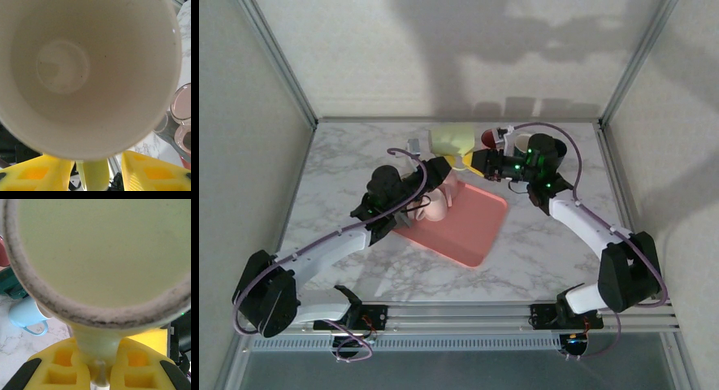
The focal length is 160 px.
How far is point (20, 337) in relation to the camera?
0.44 m

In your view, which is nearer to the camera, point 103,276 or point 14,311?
point 103,276

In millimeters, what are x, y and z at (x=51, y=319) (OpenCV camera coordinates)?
(-173, 96, 616)

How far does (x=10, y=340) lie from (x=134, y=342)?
0.41m

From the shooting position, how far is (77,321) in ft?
0.15

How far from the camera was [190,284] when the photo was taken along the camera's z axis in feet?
0.15

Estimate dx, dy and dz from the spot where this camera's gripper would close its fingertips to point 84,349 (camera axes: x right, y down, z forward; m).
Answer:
(-0.007, -0.008, -0.035)

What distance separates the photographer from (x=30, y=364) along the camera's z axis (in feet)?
0.20

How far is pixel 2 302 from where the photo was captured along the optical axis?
42.7cm

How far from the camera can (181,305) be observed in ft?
0.14

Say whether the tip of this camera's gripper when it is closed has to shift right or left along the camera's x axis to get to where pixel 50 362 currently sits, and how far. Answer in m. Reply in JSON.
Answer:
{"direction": "left", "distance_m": 0.021}

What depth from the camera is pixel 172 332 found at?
17.5cm

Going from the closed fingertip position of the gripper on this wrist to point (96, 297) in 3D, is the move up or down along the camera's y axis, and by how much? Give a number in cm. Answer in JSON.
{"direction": "up", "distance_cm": 2.9}

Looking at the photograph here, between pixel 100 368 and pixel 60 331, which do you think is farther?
pixel 60 331

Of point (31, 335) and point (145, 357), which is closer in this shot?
point (145, 357)

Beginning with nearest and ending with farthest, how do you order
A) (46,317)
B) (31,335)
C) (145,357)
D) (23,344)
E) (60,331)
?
(145,357) → (46,317) → (23,344) → (31,335) → (60,331)

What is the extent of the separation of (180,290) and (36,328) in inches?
20.79

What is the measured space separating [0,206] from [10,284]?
0.27m

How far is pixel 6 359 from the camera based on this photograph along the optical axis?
37.2 cm

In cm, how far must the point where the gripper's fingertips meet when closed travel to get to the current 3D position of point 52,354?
3.5

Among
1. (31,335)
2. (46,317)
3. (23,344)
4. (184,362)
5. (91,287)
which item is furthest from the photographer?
(31,335)

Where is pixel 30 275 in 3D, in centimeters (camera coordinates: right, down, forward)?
(-2.0, -0.6, 4.9)

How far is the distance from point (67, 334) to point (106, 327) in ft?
2.18

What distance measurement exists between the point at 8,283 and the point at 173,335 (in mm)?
389

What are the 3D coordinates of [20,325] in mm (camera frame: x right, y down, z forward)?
(-206, 83, 429)

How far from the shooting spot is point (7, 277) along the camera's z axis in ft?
1.29

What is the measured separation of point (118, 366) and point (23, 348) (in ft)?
1.45
